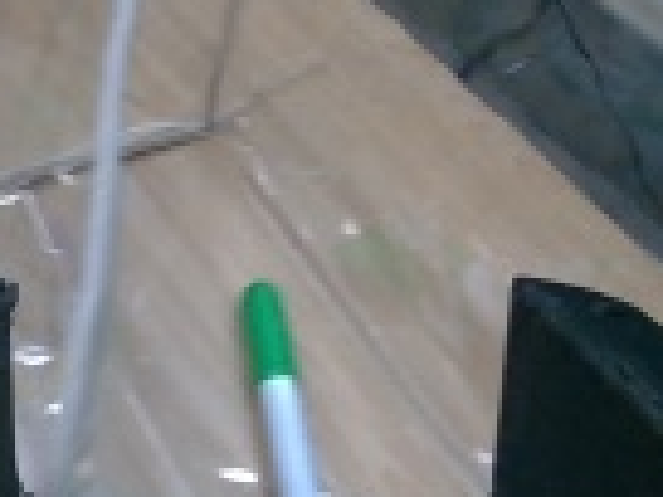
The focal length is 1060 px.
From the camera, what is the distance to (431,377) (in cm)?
42.1

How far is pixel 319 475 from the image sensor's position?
375mm

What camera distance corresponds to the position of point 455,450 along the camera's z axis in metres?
0.401

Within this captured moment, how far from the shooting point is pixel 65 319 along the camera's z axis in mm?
385

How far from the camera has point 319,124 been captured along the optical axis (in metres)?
0.497

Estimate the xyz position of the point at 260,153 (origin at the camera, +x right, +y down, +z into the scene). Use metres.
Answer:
(-0.033, -0.042, 0.473)

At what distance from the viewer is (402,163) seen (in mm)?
497

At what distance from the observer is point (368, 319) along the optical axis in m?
0.430

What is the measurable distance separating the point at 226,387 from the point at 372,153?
153 millimetres

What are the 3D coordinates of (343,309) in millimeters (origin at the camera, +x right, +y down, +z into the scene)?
(3, 25, 429)

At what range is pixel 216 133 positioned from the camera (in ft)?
1.550

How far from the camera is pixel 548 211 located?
50.4cm

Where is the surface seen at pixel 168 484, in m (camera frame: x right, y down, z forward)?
(-0.056, 0.081, 0.355)

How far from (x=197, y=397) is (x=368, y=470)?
6.7cm

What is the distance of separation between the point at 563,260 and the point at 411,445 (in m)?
0.131
